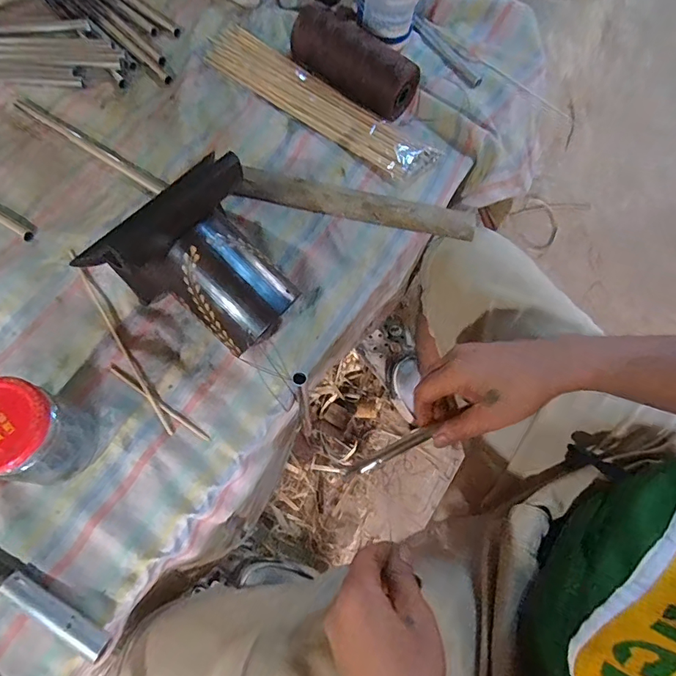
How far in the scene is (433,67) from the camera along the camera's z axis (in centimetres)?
55.5

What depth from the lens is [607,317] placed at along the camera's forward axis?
0.96 metres

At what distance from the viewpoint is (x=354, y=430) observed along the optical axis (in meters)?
0.92

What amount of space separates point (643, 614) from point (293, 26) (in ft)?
2.13

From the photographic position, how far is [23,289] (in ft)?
1.38

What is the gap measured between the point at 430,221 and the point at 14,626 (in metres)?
0.50

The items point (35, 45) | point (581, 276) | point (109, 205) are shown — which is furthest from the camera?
point (581, 276)

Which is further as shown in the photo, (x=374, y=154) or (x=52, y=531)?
(x=374, y=154)

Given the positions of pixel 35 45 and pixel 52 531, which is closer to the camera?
pixel 52 531

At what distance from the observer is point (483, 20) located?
563mm

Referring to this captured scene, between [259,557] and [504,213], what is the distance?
0.70 meters

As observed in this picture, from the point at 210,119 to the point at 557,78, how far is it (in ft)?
2.66

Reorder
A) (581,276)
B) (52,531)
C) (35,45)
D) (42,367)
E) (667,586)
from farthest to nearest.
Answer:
(581,276) > (35,45) > (42,367) > (52,531) > (667,586)

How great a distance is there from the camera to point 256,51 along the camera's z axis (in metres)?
0.54

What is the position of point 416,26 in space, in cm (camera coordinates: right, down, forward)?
(10.1, -40.2, 57.3)

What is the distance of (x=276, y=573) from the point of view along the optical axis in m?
0.76

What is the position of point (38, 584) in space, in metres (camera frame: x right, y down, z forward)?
(-0.223, 0.184, 0.331)

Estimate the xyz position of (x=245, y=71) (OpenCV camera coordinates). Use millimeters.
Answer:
(-109, -317, 528)

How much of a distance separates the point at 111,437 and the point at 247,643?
203 mm

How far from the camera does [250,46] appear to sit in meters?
0.54

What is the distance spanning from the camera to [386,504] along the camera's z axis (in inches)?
34.91

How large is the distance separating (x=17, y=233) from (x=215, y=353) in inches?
9.24

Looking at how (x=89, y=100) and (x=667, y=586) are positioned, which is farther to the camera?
(x=89, y=100)
